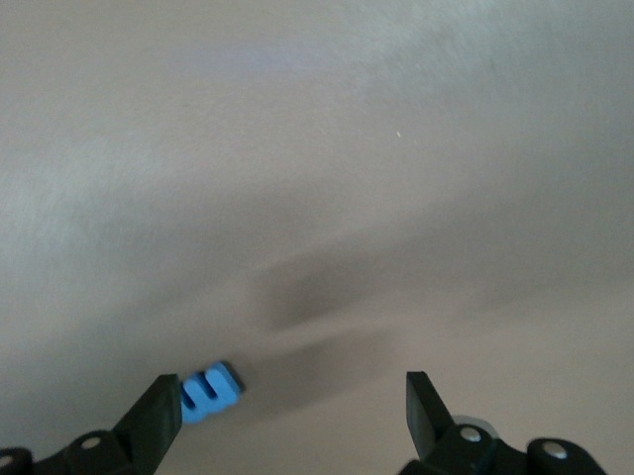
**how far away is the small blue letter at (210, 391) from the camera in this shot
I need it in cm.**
About 21.1 cm

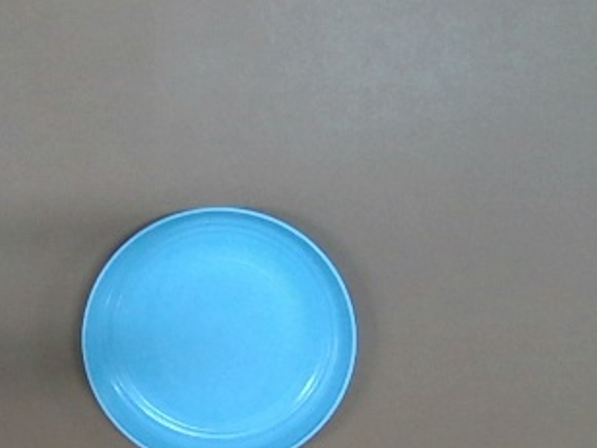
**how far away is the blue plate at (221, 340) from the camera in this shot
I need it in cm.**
About 55.2 cm

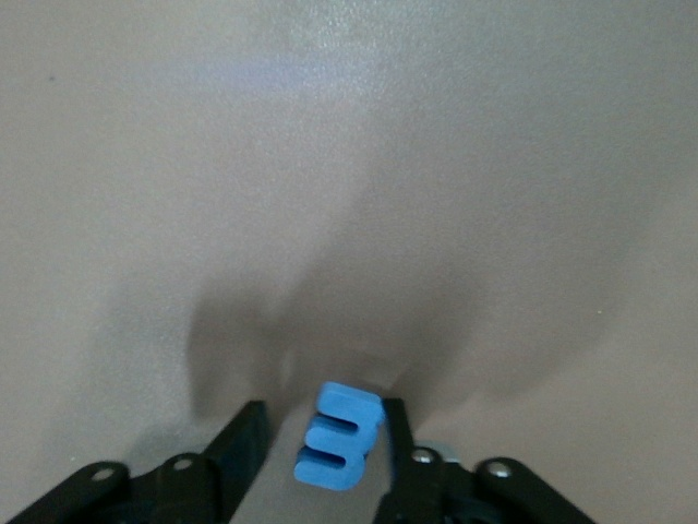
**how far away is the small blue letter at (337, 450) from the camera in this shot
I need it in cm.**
About 14.2 cm

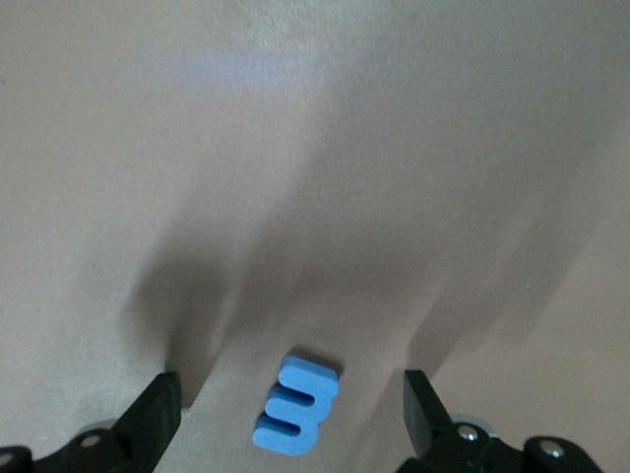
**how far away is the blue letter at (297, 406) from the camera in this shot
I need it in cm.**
About 14.5 cm

